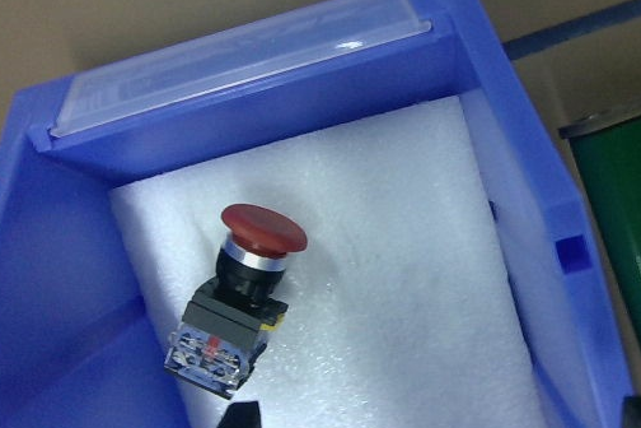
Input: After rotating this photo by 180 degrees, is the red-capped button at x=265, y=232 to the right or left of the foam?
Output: right
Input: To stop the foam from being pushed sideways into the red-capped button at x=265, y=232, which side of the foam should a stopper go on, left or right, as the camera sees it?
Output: left
